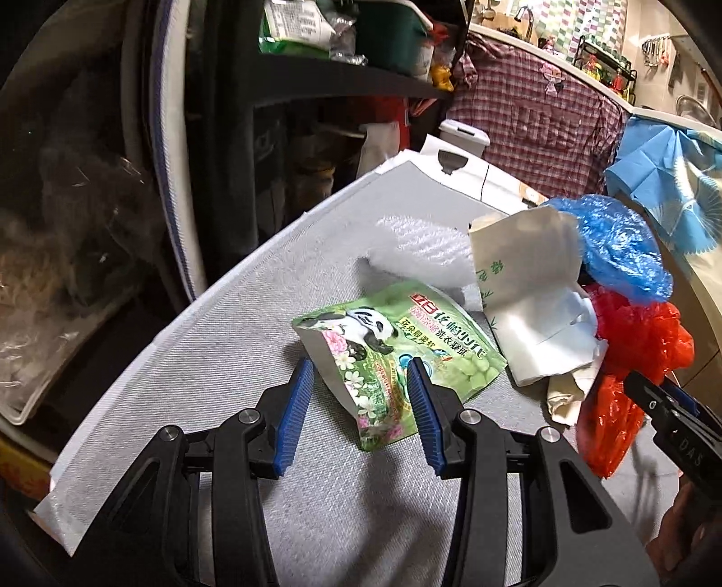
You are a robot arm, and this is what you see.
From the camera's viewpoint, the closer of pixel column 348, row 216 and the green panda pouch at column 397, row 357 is the green panda pouch at column 397, row 357.
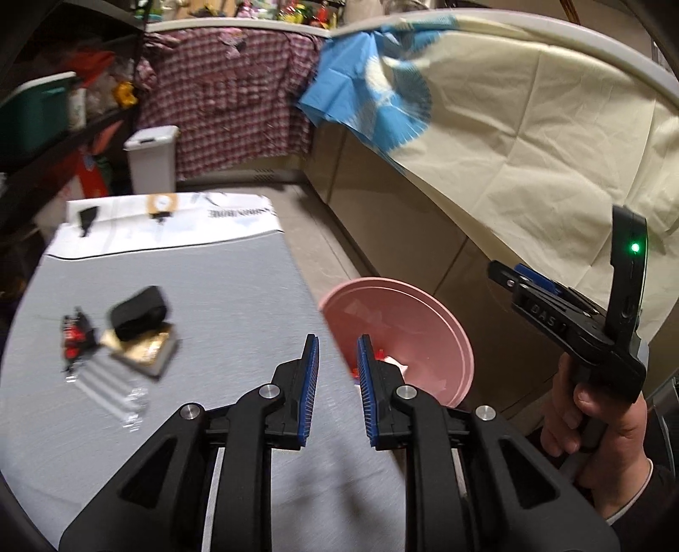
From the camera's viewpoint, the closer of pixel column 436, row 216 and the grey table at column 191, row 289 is the grey table at column 191, row 289.
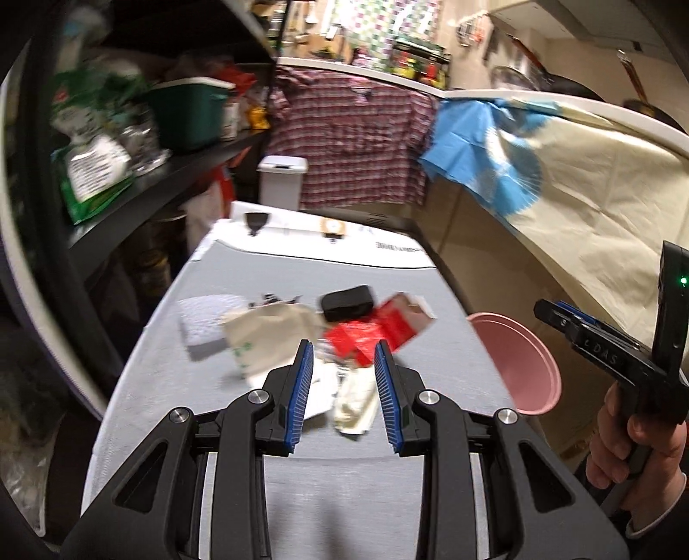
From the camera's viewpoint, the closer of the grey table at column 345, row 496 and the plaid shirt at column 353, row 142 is the grey table.
